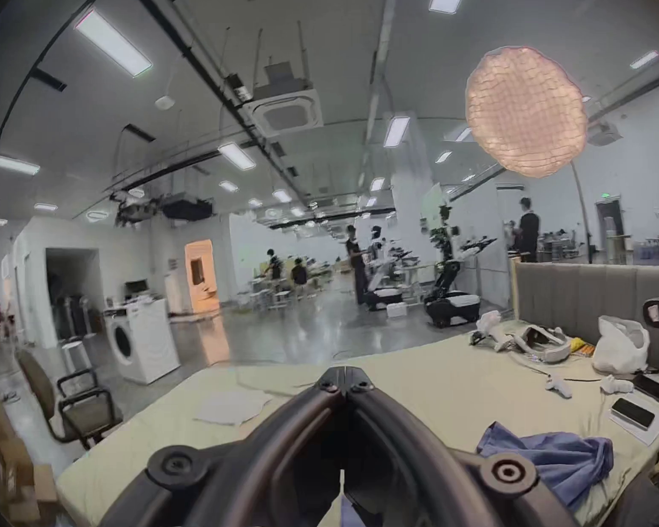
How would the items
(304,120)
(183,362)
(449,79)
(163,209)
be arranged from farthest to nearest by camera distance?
(163,209) → (449,79) → (304,120) → (183,362)

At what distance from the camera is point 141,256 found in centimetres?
629.2

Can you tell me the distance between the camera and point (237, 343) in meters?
3.390

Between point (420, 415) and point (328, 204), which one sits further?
point (328, 204)

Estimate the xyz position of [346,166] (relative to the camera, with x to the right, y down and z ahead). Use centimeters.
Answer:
(60.6, -375.5, 881.6)

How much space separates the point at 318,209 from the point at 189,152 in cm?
479.2

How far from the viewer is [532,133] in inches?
37.05

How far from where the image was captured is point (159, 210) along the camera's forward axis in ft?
21.476

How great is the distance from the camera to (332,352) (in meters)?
2.598

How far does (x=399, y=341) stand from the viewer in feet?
8.388

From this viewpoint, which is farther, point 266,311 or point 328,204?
point 328,204

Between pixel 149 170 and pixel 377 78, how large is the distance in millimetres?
7546

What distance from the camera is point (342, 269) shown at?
7.632m

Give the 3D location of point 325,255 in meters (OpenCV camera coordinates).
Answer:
(-0.132, -0.268, 7.768)

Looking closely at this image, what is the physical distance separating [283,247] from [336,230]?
1905 mm

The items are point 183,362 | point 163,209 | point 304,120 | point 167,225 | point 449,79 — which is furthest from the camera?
point 167,225

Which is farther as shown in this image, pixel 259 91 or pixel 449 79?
pixel 449 79

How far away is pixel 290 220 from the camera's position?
8.125 metres

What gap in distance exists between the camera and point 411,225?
246.03 inches

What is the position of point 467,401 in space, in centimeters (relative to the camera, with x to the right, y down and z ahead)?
(44.4, 45.2, 61.2)

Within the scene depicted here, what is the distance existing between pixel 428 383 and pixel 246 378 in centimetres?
85.6

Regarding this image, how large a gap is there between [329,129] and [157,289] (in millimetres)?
7360

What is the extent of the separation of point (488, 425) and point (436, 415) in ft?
0.555
